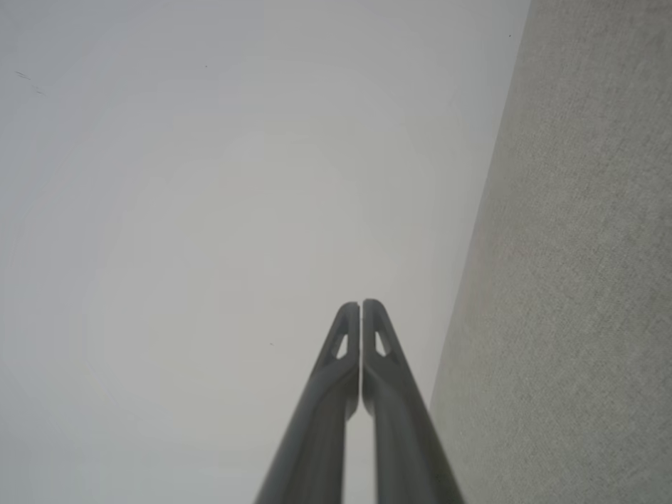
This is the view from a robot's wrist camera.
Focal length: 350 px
Q1. Looking at this photo, what's the depth of the surface at (238, 120)? No need to be exact.
A1. 48 centimetres

Q2. Looking at this photo, what's the depth of the surface at (235, 34)? No need to be exact.
A2. 44 centimetres

Q3. Looking at this photo, what's the depth of the surface at (193, 273)? No need to be exact.
A3. 58 centimetres

Q4. Looking at this photo, what's the depth of the surface at (581, 243)? No need to be exact.
A4. 19 centimetres

Q5. Looking at this photo, what's the depth of the surface at (642, 209)? No need to be exact.
A5. 15 centimetres

Q6. Looking at this photo, what's the depth of the surface at (72, 395)? No need to be exact.
A6. 68 centimetres

